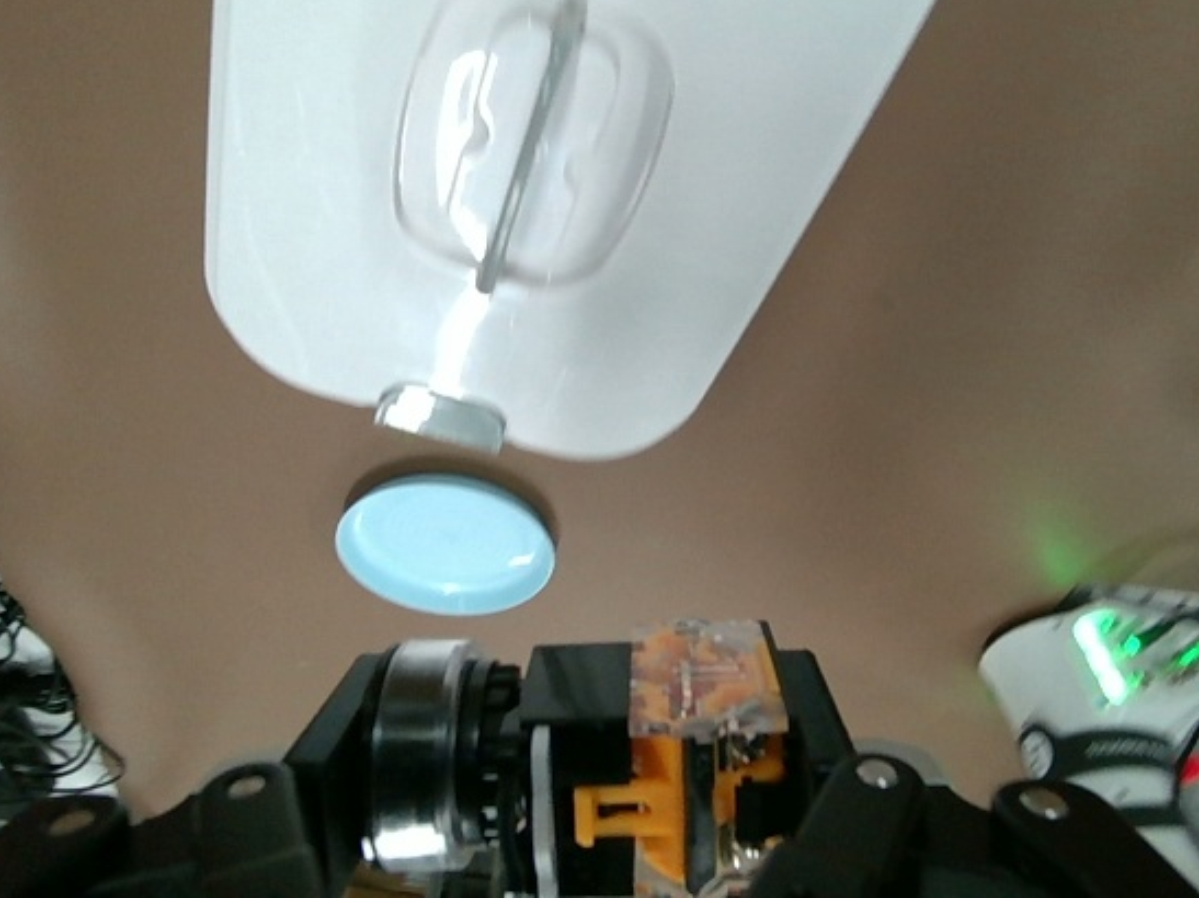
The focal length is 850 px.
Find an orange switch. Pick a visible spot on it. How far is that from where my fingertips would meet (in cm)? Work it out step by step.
Where the fingertips would meet: pixel (584, 684), depth ≈ 16.4 cm
Orange switch: pixel (663, 807), depth ≈ 11.9 cm
Forward = object depth - fingertip depth = 11.9 - 16.4 = -4.5 cm
Right of the fingertips ≈ 1.4 cm
Down from the fingertips ≈ 0.1 cm
Total distance = √(forward² + right² + down²) = √((-4.5)² + 1.4² + 0.1²) = 4.7 cm
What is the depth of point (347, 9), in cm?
30.0
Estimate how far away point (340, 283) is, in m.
0.381
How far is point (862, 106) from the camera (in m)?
0.326
